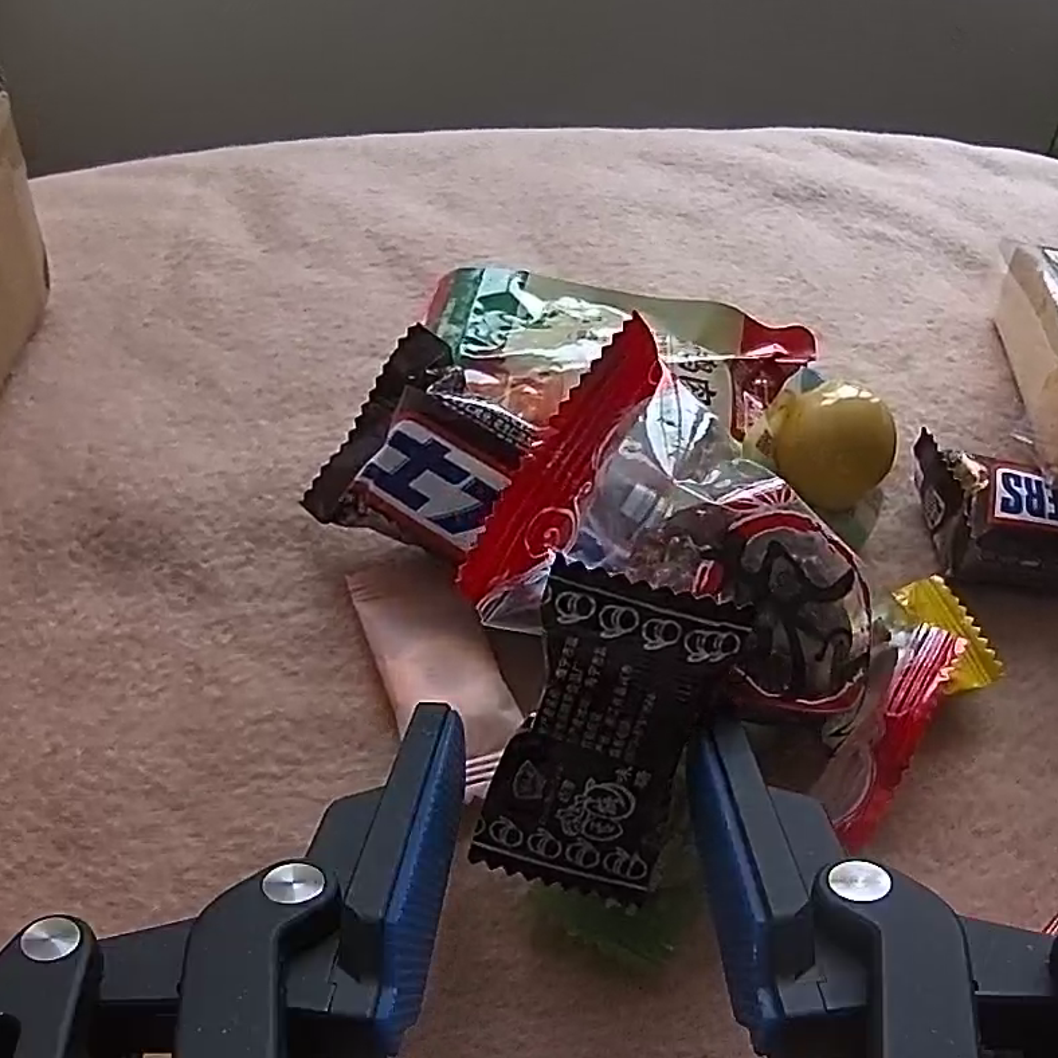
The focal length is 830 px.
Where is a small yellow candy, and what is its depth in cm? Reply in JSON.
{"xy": [833, 437], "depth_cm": 16.9}
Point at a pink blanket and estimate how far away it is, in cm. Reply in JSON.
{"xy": [132, 690], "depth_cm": 13.1}
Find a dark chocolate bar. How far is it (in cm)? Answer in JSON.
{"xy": [1004, 521], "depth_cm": 16.3}
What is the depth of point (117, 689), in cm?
13.0
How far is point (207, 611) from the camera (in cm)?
14.4
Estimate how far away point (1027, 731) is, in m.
0.15
